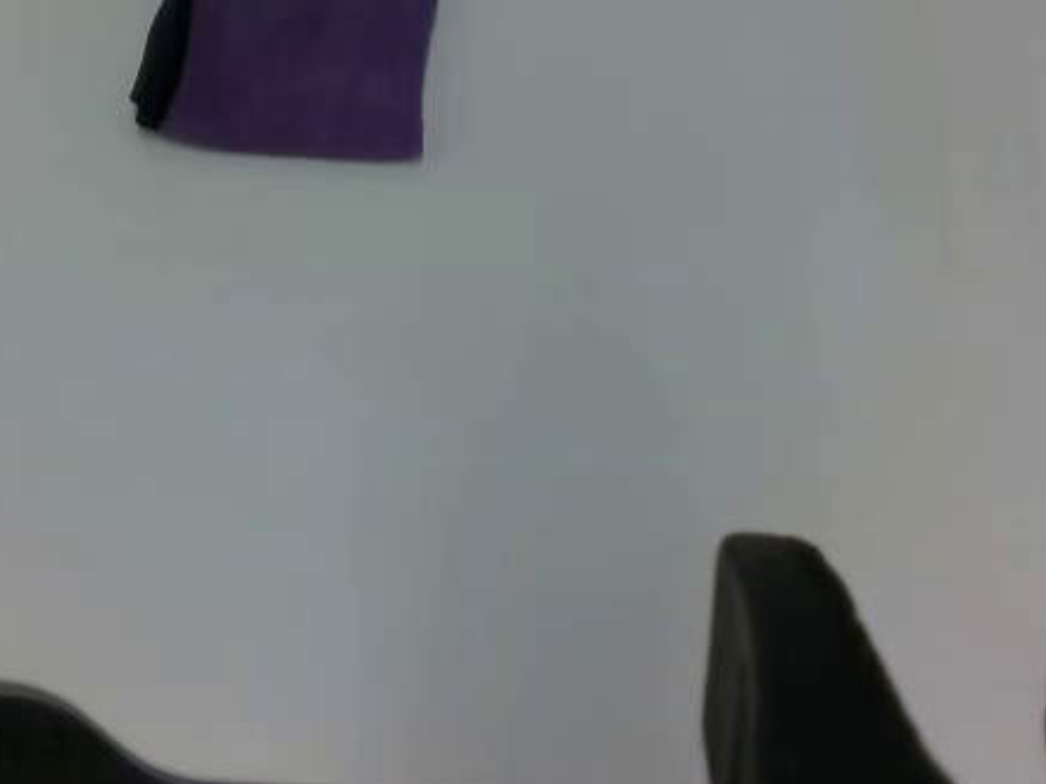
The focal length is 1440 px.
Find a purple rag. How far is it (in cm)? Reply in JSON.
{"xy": [300, 51], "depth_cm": 58.1}
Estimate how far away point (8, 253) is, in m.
0.536
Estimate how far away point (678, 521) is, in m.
0.487
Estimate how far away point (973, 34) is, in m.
0.598
